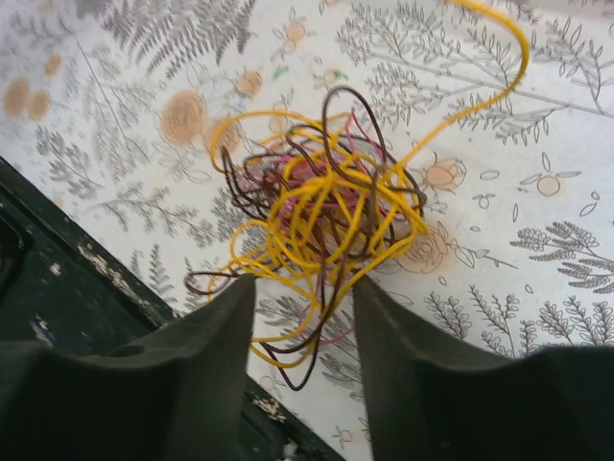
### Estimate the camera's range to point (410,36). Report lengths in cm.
Roughly 20.8 cm

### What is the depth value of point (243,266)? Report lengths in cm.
Roughly 22.9 cm

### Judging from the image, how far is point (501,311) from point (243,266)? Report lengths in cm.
Roughly 14.1 cm

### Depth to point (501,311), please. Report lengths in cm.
Roughly 17.4 cm

